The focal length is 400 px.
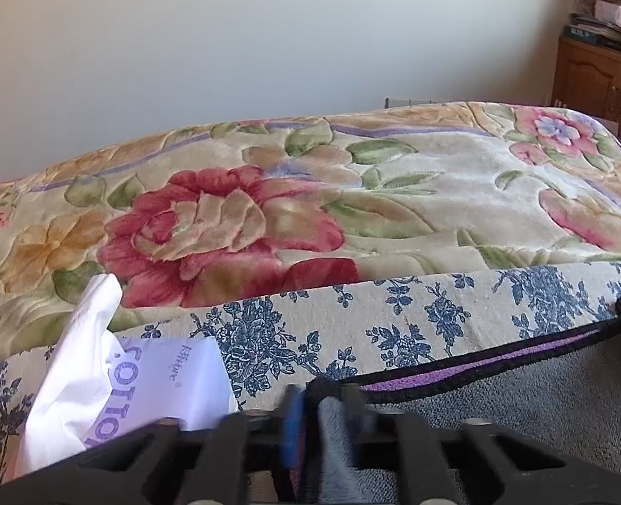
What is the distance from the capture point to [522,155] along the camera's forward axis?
54.9 centimetres

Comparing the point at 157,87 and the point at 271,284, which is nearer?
the point at 271,284

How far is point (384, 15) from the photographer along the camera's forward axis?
1.170 m

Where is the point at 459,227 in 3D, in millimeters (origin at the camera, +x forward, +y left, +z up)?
(386, -152, 29)

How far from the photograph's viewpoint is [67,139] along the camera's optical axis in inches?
48.29

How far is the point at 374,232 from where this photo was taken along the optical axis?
394mm

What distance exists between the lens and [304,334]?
0.811 feet

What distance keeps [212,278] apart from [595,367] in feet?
0.991

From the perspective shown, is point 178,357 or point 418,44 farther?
point 418,44

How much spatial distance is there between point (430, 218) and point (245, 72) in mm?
1070

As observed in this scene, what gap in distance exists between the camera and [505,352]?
0.222 m

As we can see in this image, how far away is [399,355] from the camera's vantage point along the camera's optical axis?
23.4 cm

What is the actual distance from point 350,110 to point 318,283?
119.5 cm

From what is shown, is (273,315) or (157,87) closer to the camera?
(273,315)

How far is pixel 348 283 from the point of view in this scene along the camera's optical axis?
0.989 ft

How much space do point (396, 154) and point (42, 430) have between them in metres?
0.523

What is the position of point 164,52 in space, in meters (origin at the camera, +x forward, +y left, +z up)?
(1.139, 0.484, 0.681)

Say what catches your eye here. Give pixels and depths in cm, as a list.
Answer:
- white wall [215,42]: 115.5 cm
